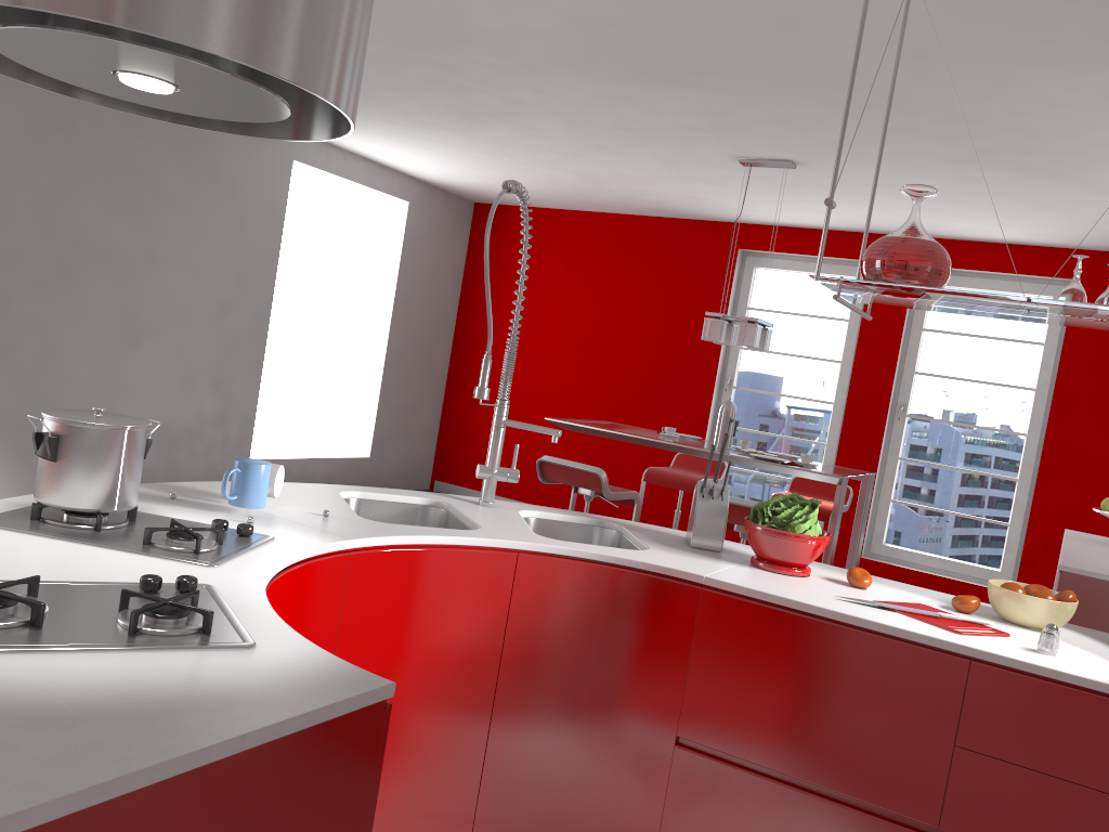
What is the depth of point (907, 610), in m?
2.247
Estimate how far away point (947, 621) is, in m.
2.238
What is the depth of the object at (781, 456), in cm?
546.5
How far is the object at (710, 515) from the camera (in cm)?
272.1
